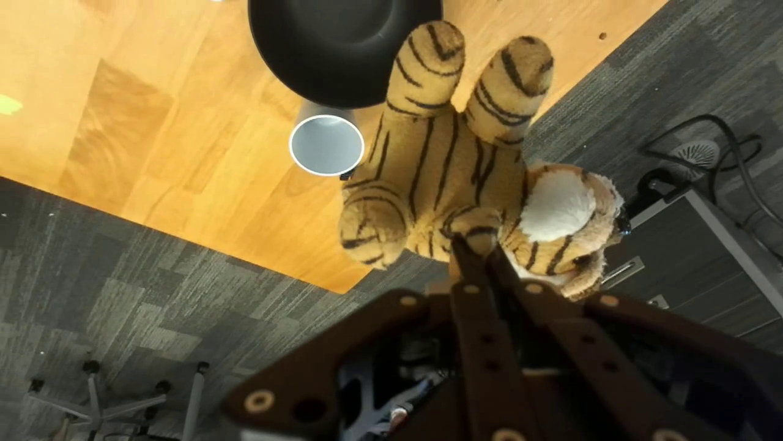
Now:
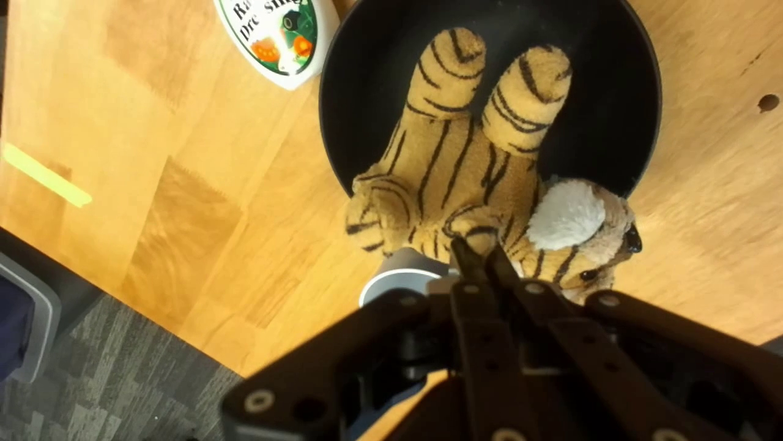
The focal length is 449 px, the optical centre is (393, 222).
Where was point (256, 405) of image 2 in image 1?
on the gripper
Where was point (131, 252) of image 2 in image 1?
[68, 148]
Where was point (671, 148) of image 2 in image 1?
[457, 25]
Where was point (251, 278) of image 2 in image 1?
[185, 153]
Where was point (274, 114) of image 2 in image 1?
[195, 17]
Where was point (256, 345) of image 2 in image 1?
[194, 209]
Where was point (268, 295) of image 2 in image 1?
[201, 165]
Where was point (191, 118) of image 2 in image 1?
[121, 25]
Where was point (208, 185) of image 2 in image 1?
[140, 80]
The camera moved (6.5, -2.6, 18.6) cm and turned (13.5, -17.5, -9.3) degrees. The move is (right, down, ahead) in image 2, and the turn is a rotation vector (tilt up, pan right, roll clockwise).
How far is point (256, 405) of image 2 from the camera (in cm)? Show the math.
Match in image 1: it moves with the camera, so can't triangulate
Estimated depth ≈ 8.4 cm
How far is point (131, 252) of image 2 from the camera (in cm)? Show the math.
Match in image 1: (68, 148)
Lens distortion: small
Without the rotation = (68, 148) rotated by (-13.5, 17.5, 9.3) degrees = (253, 225)
Parallax in x = 253 − 131 = 122 px
Pixels from centre = 253 − 393 = -140 px
Depth = (focal length × move right − pixels from centre × move ahead) / parallax = (449 × 6.5 − (-140) × 18.6) / 122 = (2918.5 − (-2604)) / 122 = 5522.5 / 122 = 45.3 cm
